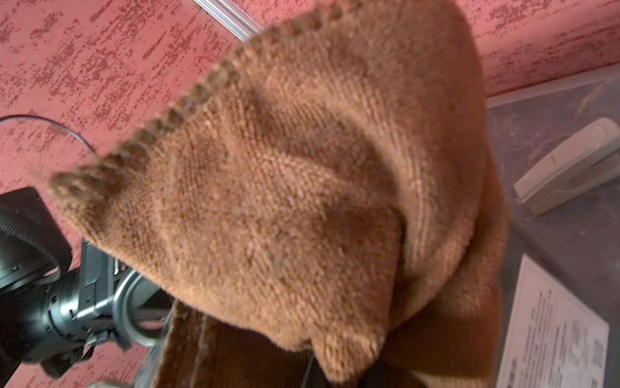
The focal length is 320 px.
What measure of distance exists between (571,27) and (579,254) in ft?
0.79

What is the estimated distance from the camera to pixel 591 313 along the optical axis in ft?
0.61

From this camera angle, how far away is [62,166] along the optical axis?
1.762ft

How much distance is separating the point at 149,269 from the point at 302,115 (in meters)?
0.04

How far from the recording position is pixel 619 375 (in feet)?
0.74

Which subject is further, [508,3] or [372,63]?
[508,3]

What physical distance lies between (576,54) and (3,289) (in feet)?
1.98

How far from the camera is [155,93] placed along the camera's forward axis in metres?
0.59

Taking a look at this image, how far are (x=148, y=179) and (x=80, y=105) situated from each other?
59.7cm

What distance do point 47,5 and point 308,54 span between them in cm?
66.6

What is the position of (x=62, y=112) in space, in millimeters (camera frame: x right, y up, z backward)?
(-386, 122, -535)

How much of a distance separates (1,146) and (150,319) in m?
0.47

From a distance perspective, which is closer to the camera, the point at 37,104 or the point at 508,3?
the point at 508,3

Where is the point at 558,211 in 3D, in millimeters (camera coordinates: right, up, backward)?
(256, -17, -309)

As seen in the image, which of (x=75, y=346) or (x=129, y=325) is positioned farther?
(x=75, y=346)

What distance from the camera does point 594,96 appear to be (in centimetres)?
32.8

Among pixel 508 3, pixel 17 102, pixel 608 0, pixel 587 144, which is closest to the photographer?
pixel 587 144

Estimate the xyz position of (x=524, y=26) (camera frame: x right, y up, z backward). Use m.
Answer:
(0.262, 0.189, -0.357)

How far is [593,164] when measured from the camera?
0.905ft

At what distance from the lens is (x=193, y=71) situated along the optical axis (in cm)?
61.7

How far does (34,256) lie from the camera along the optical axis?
0.26 meters

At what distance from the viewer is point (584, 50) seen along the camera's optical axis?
346 mm

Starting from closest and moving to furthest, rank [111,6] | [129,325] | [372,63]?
[372,63] → [129,325] → [111,6]
